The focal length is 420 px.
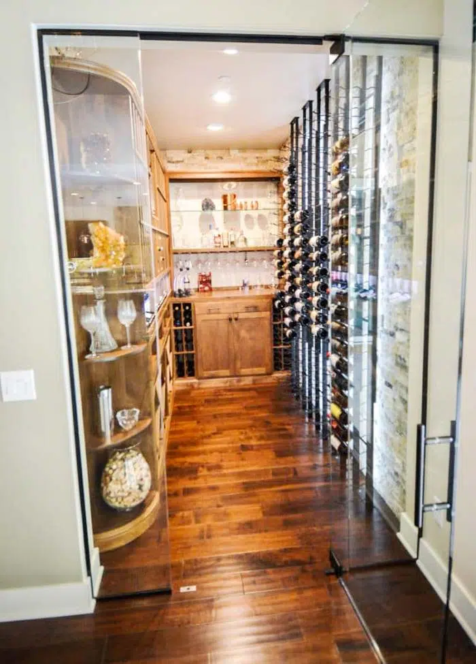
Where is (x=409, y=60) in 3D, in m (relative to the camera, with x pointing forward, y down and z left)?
(1.87, -1.20, -0.76)

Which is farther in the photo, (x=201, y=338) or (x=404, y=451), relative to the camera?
(x=201, y=338)

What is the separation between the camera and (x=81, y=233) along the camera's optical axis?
82.3 inches

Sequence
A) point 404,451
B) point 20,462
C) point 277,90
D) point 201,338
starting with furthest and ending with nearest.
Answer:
point 201,338 → point 277,90 → point 404,451 → point 20,462

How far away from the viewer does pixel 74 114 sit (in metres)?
2.03

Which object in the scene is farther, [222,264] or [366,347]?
[222,264]

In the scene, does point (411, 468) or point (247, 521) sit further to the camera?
point (247, 521)

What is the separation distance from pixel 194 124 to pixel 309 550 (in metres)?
3.82

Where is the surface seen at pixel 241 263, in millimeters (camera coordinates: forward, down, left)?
(5426, -885, -39)

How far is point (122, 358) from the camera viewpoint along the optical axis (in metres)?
2.31

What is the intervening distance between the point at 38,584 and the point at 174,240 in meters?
4.06

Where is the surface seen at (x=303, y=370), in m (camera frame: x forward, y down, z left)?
(4.36, 0.40, -0.68)

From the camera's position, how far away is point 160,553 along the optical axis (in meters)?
2.23

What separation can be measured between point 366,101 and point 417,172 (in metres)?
0.62

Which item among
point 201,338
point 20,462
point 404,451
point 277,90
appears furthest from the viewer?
point 201,338

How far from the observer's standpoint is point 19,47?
1.55m

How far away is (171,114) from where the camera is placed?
12.6ft

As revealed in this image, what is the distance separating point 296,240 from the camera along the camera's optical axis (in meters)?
3.86

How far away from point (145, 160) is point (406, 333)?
69.3 inches

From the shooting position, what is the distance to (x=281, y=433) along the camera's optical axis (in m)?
3.68

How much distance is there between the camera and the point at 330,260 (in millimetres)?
2982

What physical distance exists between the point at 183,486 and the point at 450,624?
1.73 metres

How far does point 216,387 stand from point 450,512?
375 centimetres
